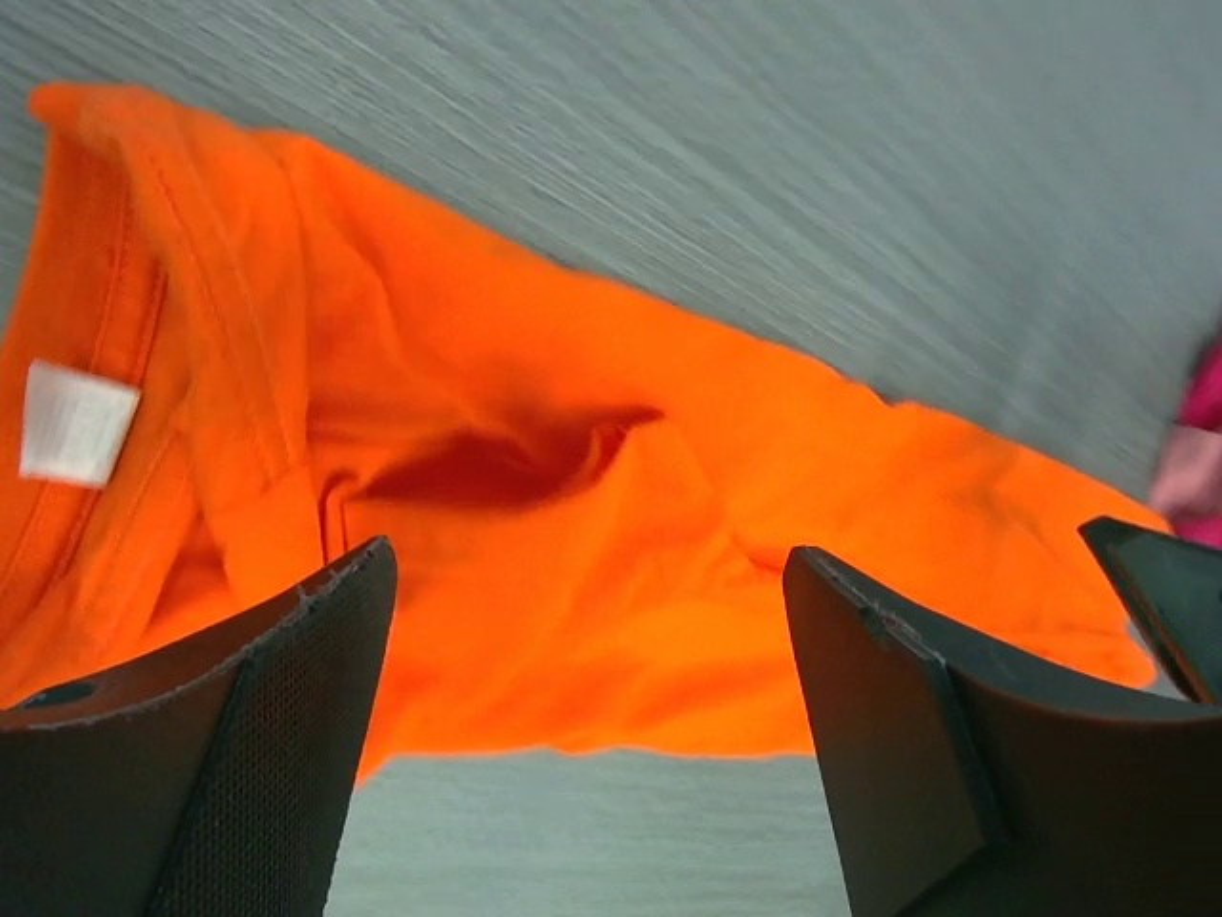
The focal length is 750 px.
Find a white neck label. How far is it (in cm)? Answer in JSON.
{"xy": [77, 421], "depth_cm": 18.4}
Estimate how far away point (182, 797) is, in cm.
7.1
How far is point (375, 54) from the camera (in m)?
0.213
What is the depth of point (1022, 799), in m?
0.066
